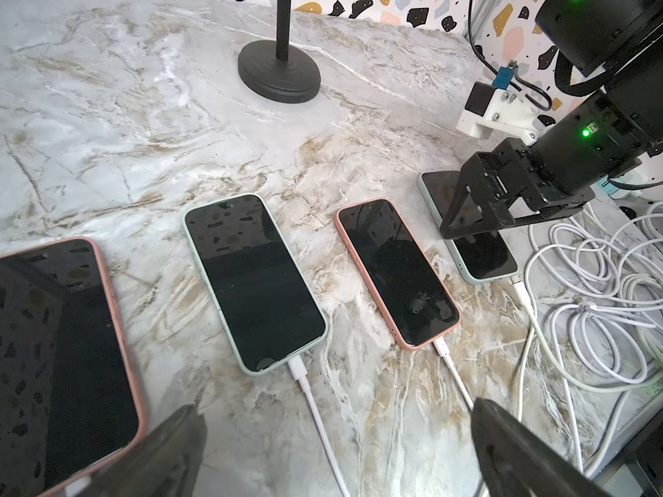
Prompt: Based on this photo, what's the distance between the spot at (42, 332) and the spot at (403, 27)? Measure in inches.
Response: 28.5 in

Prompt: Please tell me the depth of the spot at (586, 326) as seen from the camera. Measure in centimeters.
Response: 31.1 cm

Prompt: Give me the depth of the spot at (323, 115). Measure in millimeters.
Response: 379 mm

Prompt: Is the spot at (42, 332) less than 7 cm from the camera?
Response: no

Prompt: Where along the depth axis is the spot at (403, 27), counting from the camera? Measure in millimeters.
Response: 599 mm

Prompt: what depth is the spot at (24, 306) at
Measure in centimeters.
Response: 18.0 cm

